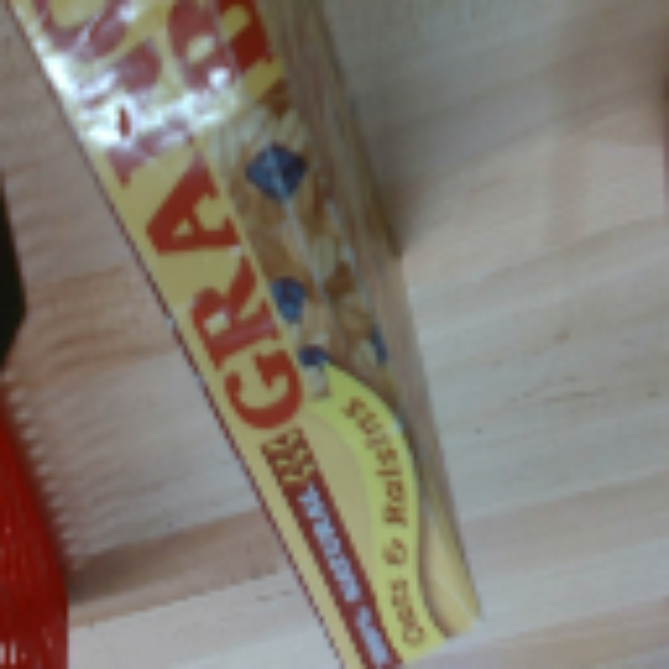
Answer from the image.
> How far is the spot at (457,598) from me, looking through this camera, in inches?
about 6.6 in
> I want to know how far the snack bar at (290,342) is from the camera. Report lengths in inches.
about 5.3 in
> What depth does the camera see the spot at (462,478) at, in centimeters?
about 32.4 cm
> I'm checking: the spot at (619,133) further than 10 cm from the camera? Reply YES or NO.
YES
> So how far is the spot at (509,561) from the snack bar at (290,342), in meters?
about 0.256 m
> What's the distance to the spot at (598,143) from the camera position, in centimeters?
about 25.6 cm
